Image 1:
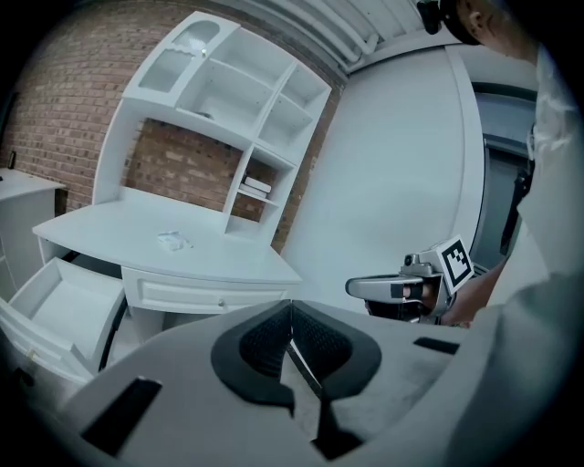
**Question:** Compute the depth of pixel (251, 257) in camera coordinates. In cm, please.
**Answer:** 58.1 cm

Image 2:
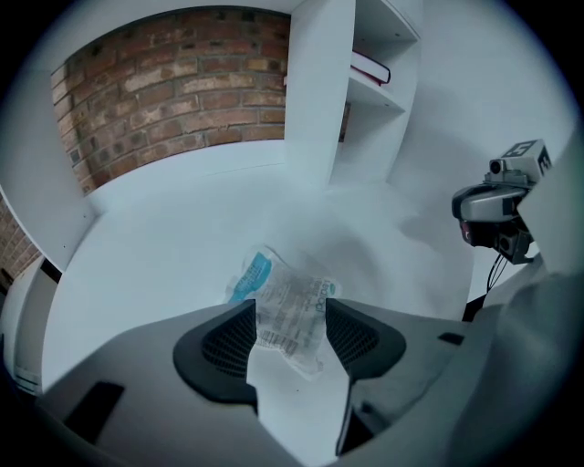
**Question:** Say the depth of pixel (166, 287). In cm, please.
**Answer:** 12.6 cm

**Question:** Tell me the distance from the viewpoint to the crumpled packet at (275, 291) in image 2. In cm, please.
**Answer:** 11.9 cm

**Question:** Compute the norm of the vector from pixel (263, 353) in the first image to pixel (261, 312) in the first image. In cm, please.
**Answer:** 2.6 cm

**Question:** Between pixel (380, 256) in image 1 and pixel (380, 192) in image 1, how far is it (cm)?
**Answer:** 36.0 cm

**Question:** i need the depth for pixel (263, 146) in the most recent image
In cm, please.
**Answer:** 38.5 cm

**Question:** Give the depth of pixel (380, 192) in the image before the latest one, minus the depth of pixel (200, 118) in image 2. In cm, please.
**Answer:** 39.4 cm

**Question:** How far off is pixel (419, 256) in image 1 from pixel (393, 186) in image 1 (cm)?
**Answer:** 65.0 cm

